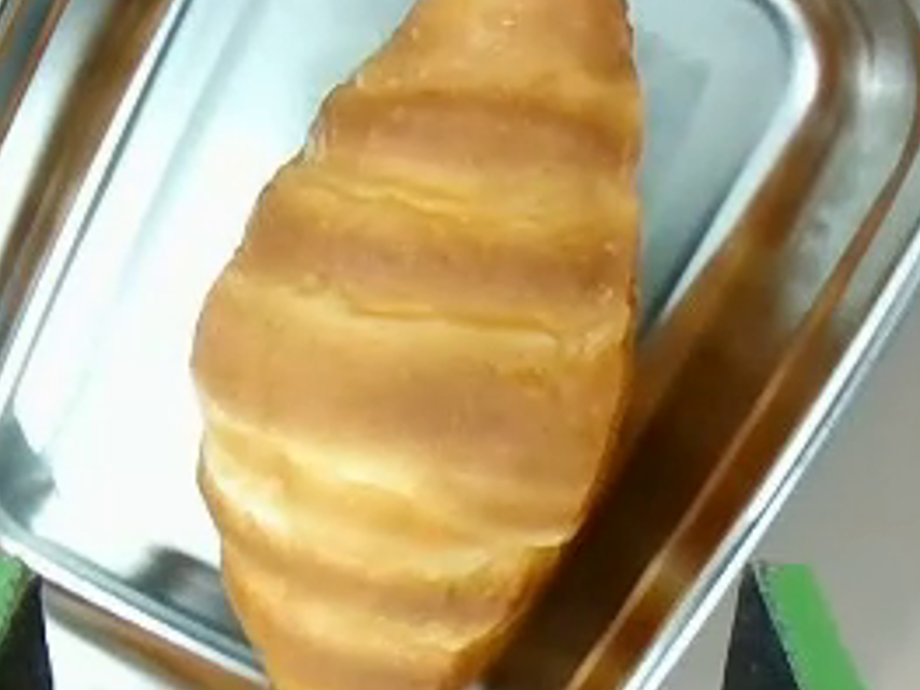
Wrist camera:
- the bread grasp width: 7 centimeters
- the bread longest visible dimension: 12 centimeters
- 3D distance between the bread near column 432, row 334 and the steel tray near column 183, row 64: 7 centimeters
